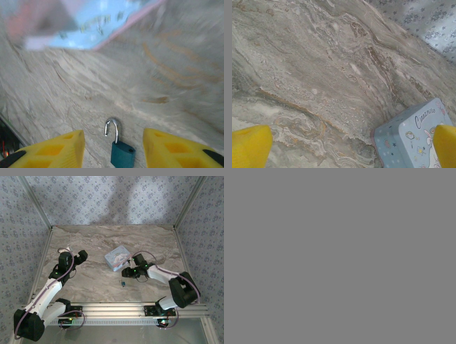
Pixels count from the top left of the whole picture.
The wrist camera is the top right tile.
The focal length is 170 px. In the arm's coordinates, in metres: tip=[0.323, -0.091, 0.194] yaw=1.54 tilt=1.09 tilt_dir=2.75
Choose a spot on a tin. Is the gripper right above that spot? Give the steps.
Tin: at (415, 139)
Where the gripper would land: (277, 153)
Gap right in the image ~ 0.199 m
Gap up in the image ~ 0.026 m
Image right, in the arm's axes = (cos(yaw), sin(yaw)) = (cos(1.54), sin(1.54)) = (0.031, 1.000)
Image up, in the arm's axes = (-sin(yaw), cos(yaw)) = (-1.000, 0.031)
Move = gap right * image right + gap up * image up = 0.199 * (0.031, 1.000) + 0.026 * (-1.000, 0.031) = (-0.020, 0.200) m
Target = tip + move = (0.323, -0.091) + (-0.020, 0.200) = (0.303, 0.109) m
Length of the move = sqrt((-0.020)**2 + 0.200**2) = 0.201 m
Lined up (within 0.02 m)? 0.201 >= 0.02, so no
